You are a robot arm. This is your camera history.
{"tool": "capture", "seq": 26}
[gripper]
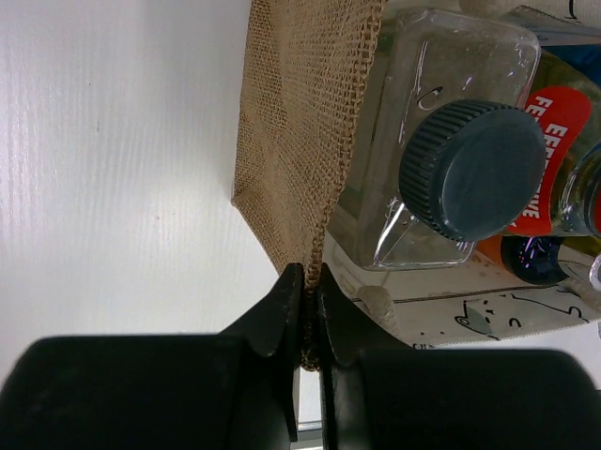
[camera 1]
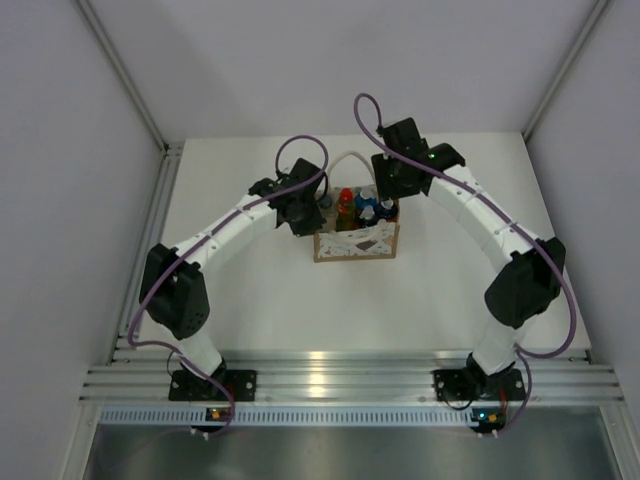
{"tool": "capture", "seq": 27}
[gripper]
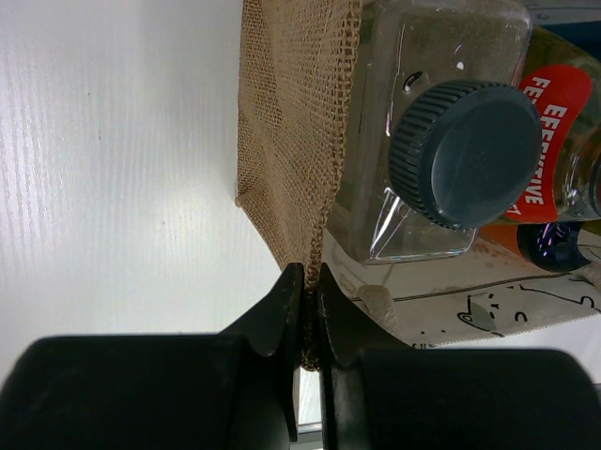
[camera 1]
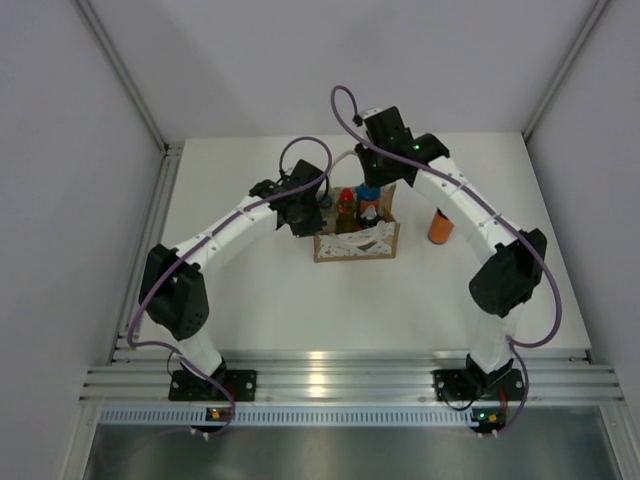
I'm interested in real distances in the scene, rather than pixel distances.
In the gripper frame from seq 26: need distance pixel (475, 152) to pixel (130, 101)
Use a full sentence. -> Pixel (130, 101) lies at a distance from pixel (475, 152) of about 8.0in.
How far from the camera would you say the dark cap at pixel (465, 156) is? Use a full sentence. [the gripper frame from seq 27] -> The dark cap at pixel (465, 156) sits 3.2in from the camera.
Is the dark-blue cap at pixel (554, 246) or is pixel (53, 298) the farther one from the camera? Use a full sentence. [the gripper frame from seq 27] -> Comparing the dark-blue cap at pixel (554, 246) with pixel (53, 298), the object at greater depth is pixel (53, 298).
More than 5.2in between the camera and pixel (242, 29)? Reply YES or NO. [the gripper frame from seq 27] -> YES
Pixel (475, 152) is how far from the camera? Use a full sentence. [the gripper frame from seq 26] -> From the look of it, pixel (475, 152) is 3.3in from the camera.
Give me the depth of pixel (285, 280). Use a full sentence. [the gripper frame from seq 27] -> Measured from the camera, pixel (285, 280) is 4.7in away.
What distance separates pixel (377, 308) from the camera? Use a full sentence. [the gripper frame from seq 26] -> The photo places pixel (377, 308) at a depth of 6.0in.
